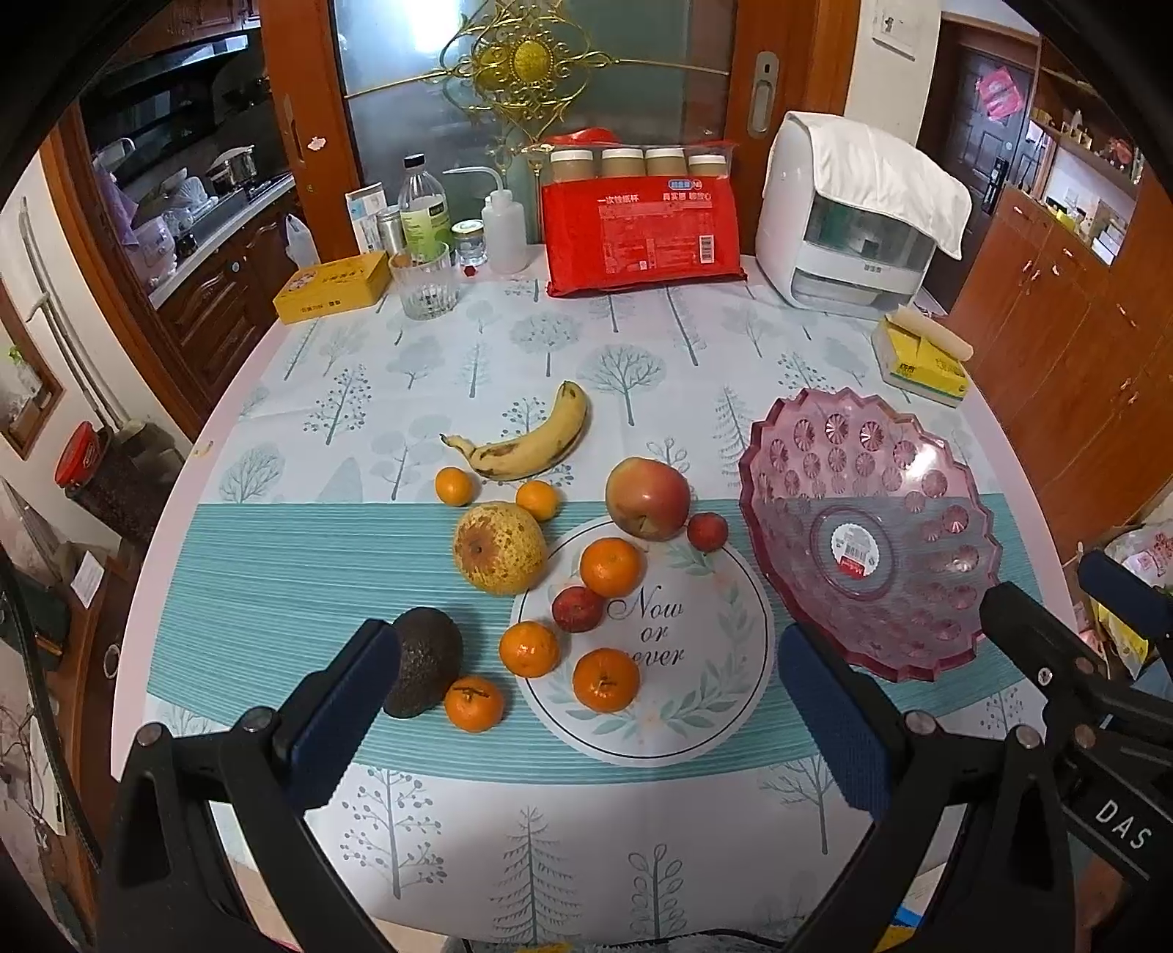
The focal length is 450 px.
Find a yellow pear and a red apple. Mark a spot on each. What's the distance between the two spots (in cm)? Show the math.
Yellow pear: pixel (499, 547), depth ≈ 30.6 cm
Red apple: pixel (647, 499), depth ≈ 33.0 cm
Offset across the image ≈ 11.0 cm
Depth offset = 33.0 − 30.6 = 2.4 cm
Distance = √(offset across the image² + depth offset²) = √(11.0² + 2.4²) = 11.3 cm
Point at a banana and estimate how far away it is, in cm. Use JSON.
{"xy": [532, 440], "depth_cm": 39.1}
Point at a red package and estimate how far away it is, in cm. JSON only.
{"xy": [642, 235], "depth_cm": 51.6}
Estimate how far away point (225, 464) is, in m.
0.419
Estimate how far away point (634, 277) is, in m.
0.549
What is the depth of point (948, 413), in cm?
46.9
